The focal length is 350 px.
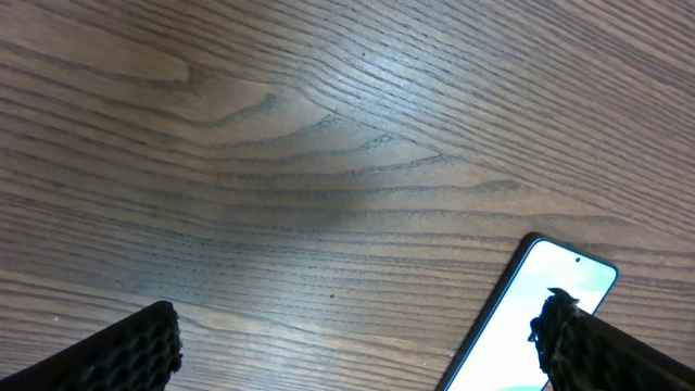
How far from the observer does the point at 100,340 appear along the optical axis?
0.069 m

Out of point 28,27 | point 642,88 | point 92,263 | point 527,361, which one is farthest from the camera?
point 527,361

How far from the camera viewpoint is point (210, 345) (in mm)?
205

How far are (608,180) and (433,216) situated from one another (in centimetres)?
11.7

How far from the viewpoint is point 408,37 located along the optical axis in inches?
6.89

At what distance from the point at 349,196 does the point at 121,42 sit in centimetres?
12.8

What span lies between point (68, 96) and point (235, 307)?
132 mm

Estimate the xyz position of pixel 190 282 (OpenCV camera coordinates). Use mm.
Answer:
(-87, 47, 192)

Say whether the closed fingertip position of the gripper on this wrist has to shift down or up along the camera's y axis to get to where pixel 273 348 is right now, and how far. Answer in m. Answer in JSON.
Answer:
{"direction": "down", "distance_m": 0.058}

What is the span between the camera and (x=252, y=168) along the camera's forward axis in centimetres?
18.0

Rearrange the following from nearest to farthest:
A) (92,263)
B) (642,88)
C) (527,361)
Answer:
(92,263) → (642,88) → (527,361)

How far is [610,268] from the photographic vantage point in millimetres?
229

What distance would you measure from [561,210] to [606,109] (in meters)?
0.064

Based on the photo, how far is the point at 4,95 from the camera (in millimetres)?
153

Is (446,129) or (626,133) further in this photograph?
(626,133)

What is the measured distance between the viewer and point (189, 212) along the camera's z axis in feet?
0.595

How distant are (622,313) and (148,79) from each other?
33.8cm

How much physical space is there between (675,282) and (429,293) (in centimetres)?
19.2

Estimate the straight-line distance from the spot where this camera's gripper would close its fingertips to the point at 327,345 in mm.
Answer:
139

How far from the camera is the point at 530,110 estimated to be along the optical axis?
0.647 ft

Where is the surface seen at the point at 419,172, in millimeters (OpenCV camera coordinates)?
(39, -14, 196)

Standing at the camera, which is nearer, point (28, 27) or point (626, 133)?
point (28, 27)

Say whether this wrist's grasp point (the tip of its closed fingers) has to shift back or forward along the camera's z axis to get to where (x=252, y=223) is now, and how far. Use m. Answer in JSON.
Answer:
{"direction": "forward", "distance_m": 0.093}

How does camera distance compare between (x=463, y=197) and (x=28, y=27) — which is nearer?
(x=28, y=27)

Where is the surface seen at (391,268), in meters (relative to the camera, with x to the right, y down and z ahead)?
(0.025, 0.043, 0.211)

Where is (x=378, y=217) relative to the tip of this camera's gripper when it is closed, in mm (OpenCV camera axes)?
(17, -22, 105)

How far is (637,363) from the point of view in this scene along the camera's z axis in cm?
6.5
